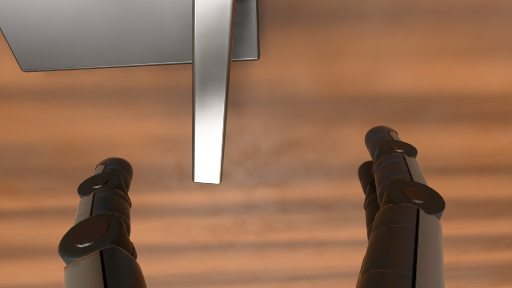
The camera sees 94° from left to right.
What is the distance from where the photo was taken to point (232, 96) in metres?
0.153

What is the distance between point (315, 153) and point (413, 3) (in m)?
0.104

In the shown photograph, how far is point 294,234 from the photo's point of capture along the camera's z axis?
21.9 cm

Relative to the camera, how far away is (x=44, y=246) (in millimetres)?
215

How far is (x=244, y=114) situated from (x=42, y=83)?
12.3cm

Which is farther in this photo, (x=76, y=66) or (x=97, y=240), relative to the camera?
(x=76, y=66)

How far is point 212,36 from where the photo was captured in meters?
0.093

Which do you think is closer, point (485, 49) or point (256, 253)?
point (485, 49)

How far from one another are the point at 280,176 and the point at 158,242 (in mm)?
129

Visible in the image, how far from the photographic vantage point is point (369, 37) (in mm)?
138

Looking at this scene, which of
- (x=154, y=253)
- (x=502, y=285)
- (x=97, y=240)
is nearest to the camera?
(x=97, y=240)

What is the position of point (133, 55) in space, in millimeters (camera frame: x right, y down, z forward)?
(-65, -47, 127)

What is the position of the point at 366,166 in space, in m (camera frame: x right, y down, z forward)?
(0.054, 0.011, 0.118)

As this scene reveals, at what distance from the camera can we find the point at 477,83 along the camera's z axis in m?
0.154

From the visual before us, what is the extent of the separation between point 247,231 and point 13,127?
18.5cm

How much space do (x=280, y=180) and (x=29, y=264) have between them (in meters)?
0.251

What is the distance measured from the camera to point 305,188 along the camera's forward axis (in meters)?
0.192

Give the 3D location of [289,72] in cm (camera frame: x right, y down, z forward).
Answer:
(2.1, -4.4, 14.6)

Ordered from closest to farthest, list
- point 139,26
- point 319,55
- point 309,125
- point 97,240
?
point 97,240, point 139,26, point 319,55, point 309,125

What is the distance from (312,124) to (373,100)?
0.042 meters

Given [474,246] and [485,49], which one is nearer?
[485,49]

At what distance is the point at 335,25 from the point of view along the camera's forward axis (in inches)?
5.29

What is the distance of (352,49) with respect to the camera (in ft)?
0.463
